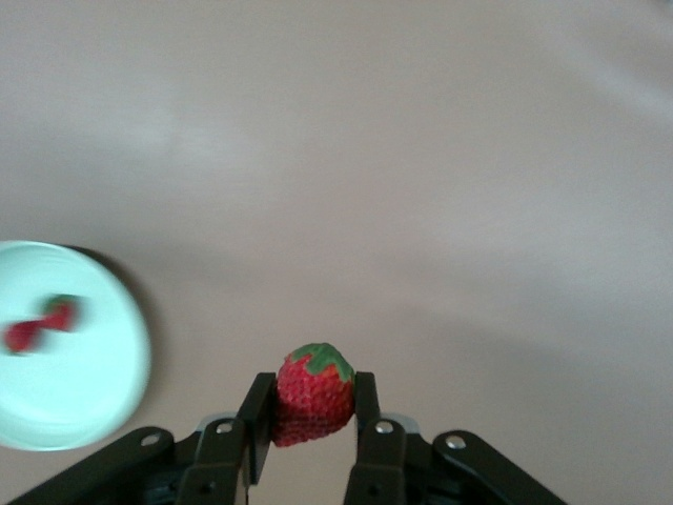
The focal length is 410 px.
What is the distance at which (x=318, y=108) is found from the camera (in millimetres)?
363

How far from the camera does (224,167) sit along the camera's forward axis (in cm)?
37.1

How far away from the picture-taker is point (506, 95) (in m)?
0.356

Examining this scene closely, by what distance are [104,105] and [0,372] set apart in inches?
11.00

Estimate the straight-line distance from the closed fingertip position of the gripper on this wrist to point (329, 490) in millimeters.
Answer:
298

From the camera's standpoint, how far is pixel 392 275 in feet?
1.241

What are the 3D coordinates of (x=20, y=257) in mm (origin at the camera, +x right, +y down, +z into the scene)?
(-296, 0, 375)

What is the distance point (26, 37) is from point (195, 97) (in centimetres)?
15.8

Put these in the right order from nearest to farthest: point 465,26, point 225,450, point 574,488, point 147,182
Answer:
point 225,450, point 465,26, point 147,182, point 574,488

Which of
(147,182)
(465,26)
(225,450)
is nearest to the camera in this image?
(225,450)

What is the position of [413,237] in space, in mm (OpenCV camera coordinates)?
(68, -18, 373)

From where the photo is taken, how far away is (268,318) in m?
0.387

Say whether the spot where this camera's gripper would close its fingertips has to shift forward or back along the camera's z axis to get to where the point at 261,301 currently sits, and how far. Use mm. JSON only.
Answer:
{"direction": "forward", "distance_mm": 221}

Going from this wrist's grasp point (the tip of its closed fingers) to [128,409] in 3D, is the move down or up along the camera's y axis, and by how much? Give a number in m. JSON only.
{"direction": "down", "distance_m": 0.080}

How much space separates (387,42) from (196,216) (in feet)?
0.759

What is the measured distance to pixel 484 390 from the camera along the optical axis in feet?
1.278

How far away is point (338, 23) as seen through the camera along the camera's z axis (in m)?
0.353

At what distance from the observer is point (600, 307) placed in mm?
376

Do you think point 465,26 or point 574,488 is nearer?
point 465,26

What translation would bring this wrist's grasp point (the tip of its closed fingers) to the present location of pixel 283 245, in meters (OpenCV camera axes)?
(-0.042, -0.073, 0.214)

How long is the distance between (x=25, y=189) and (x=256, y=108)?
0.231 m

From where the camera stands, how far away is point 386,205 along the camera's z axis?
0.371 meters

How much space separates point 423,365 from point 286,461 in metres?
0.167

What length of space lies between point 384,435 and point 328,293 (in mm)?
270

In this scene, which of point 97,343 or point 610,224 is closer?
point 610,224

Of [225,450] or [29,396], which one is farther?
[29,396]

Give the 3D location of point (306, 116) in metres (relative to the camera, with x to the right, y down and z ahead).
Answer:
(-0.030, -0.126, 0.364)
